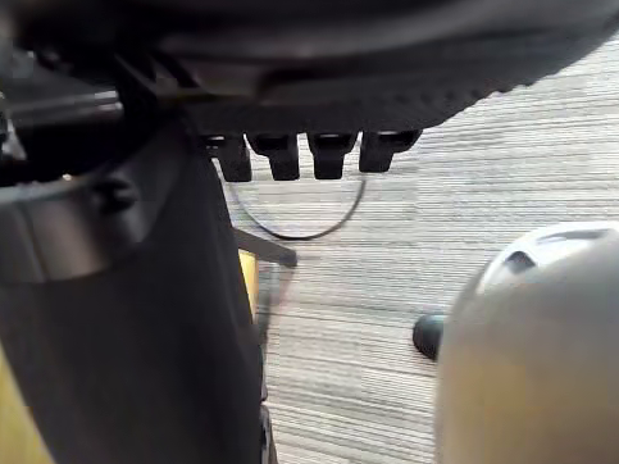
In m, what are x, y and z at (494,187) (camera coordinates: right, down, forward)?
(0.256, -0.062, 0.546)

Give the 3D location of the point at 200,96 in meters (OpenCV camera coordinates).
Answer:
(-0.015, -0.018, 0.051)

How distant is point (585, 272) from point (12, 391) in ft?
0.841

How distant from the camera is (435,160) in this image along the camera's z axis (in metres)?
0.577

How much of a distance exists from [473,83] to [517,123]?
58.3 cm

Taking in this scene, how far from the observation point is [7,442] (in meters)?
0.185

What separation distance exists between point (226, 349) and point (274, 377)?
1.899 feet

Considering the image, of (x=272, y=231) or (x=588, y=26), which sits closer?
(x=588, y=26)

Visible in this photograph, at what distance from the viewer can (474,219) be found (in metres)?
0.547

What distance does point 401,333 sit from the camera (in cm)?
55.2

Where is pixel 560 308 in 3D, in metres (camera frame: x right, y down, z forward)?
(0.066, 0.020, 0.104)

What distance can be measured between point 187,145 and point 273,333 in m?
0.586

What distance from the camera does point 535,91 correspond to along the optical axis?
0.550m

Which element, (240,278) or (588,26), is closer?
(588,26)

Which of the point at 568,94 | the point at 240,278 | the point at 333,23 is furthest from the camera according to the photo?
the point at 568,94

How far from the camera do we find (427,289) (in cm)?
55.1

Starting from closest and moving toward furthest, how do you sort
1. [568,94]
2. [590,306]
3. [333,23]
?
1. [333,23]
2. [590,306]
3. [568,94]

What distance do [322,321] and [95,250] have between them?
0.564 meters

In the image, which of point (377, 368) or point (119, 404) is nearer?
point (119, 404)

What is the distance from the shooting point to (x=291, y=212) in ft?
2.077

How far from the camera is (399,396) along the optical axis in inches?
21.25

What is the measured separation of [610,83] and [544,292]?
22.39 inches

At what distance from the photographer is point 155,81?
47 millimetres
